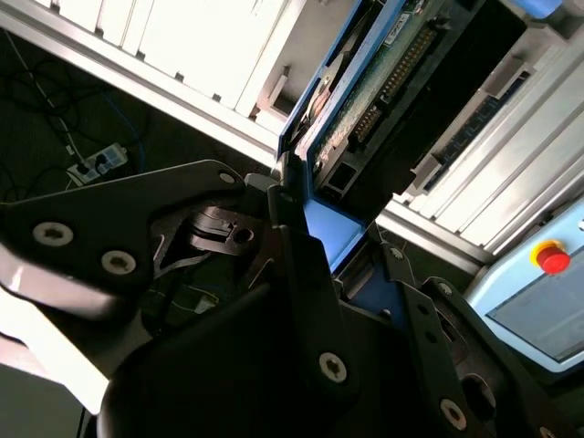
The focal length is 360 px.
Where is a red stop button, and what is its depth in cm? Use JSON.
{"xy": [552, 259], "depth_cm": 38.6}
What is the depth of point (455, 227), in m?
0.433
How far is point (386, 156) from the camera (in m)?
0.122
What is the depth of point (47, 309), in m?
0.064
